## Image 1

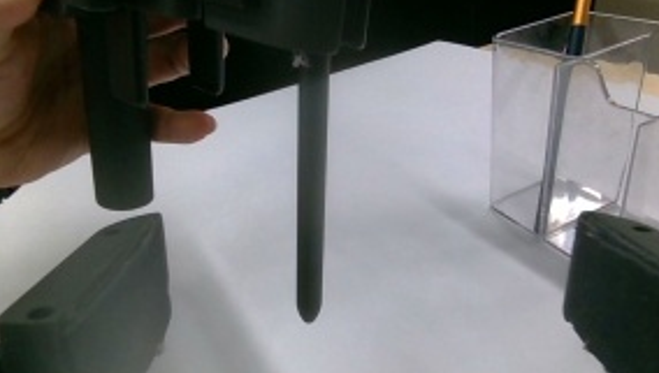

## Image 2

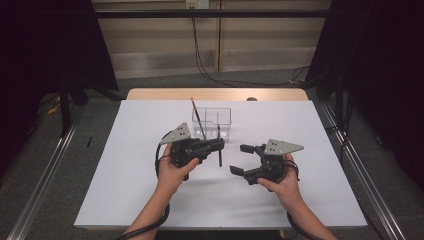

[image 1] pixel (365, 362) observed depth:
21.4 cm
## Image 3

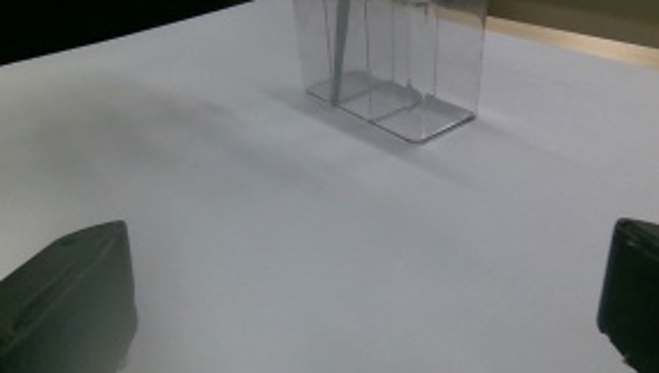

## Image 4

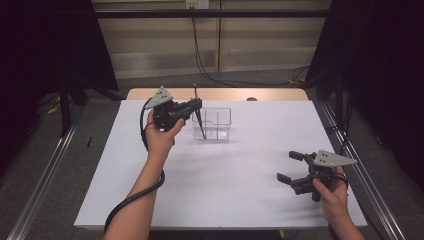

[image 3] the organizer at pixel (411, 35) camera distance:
27.9 cm
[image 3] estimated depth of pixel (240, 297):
21.7 cm
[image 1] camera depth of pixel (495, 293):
24.0 cm
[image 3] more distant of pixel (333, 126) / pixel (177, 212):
pixel (333, 126)
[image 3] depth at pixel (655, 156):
28.0 cm
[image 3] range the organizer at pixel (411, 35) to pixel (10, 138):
30.9 cm
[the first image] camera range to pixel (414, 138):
39.6 cm
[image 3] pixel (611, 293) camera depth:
8.8 cm
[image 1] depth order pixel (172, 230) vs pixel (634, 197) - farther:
pixel (172, 230)
